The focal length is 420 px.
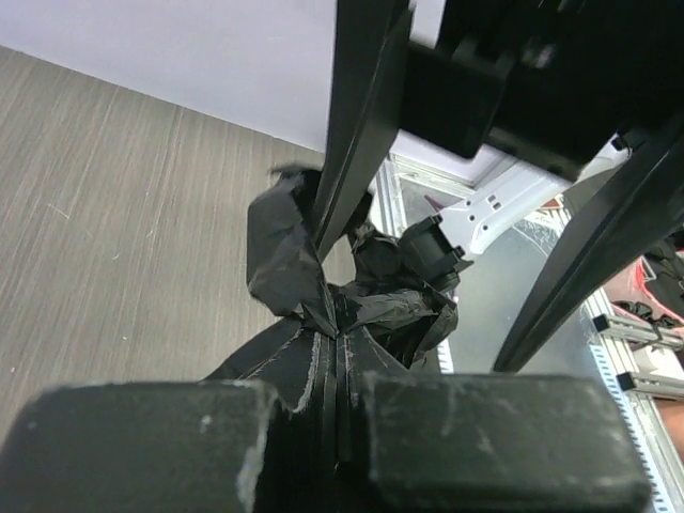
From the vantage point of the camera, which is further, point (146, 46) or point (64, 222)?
point (146, 46)

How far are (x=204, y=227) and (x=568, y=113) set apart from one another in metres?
0.46

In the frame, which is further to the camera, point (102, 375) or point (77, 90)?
point (77, 90)

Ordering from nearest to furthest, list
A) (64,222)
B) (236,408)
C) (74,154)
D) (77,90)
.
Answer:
(236,408), (64,222), (74,154), (77,90)

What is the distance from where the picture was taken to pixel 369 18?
127 millimetres

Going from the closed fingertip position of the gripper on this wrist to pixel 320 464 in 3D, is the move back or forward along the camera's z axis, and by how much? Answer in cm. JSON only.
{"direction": "back", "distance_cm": 8.9}

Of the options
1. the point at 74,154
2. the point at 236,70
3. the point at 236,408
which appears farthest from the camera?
the point at 236,70

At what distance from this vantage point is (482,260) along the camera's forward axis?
2.471 ft

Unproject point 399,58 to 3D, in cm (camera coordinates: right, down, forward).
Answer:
(2.0, -7.0, 14.5)

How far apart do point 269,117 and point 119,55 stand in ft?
0.75

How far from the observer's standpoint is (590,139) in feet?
0.49

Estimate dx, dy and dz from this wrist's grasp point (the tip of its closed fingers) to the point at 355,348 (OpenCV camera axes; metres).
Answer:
(0.006, 0.003, -0.051)

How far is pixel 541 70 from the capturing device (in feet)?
0.45

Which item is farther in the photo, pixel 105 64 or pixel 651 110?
pixel 105 64

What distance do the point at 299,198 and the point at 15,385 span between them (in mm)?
360

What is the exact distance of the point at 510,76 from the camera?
14.7 centimetres

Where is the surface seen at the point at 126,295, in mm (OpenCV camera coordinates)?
(-230, 39, 443)

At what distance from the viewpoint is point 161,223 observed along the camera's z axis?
507 mm

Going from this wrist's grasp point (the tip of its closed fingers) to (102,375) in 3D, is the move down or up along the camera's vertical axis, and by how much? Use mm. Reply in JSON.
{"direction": "down", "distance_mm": 92}

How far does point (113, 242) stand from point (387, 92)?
0.42 meters

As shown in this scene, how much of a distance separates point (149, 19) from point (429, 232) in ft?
1.54

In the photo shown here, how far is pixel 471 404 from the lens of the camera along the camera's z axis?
0.109 feet

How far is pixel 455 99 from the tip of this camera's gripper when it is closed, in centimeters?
9.3

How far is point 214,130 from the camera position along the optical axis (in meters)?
0.63

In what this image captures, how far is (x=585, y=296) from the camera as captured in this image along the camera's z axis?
0.13 meters

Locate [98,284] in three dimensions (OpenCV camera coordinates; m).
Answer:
(-0.255, 0.027, 0.436)

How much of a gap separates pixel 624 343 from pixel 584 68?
0.87m
